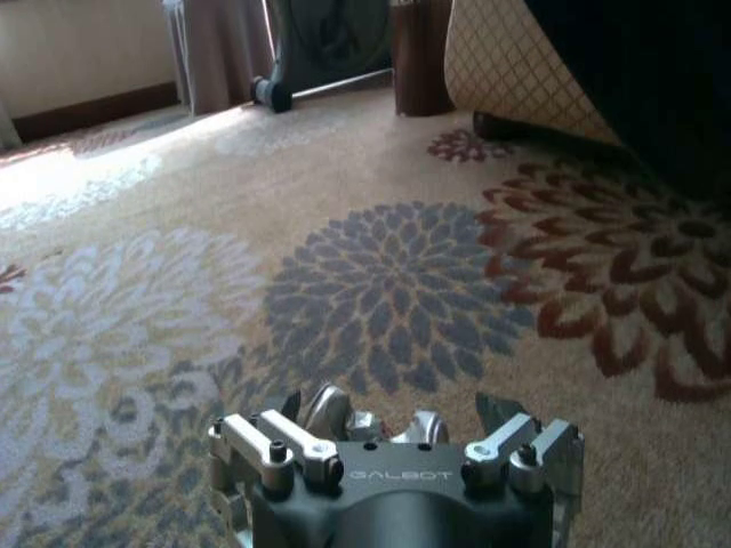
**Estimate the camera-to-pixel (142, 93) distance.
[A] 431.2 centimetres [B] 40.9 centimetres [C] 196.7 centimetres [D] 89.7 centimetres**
C

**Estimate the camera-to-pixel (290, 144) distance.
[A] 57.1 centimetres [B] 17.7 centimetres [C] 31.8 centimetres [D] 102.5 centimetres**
D

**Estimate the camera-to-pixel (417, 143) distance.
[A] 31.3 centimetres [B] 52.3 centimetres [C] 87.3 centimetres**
C

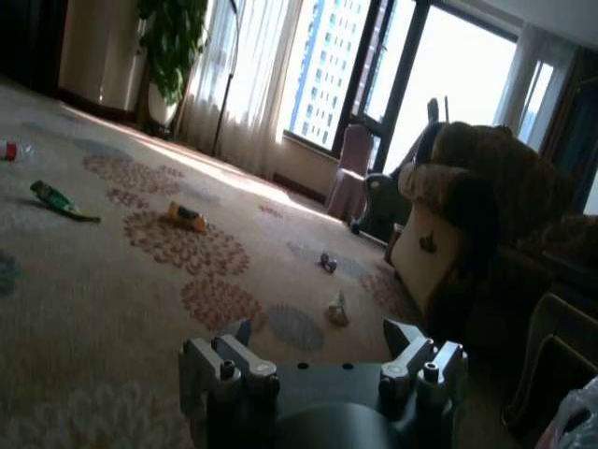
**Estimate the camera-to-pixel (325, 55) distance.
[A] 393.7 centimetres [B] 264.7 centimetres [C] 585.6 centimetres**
A

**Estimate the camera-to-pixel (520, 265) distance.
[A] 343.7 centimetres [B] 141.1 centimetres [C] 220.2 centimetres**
B

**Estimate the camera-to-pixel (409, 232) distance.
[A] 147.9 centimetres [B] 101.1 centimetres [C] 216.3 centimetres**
C

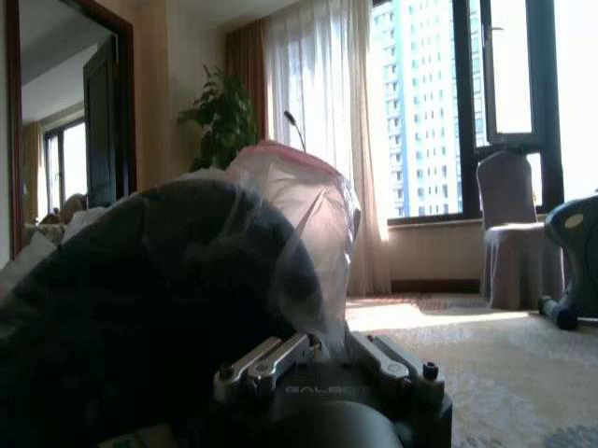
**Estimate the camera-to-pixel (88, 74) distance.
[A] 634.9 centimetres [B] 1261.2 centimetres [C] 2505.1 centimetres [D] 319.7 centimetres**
D

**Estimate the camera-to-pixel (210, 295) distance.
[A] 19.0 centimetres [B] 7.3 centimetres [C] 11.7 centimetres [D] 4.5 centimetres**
A

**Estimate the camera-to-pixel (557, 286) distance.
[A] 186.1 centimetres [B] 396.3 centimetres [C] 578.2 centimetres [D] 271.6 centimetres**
A

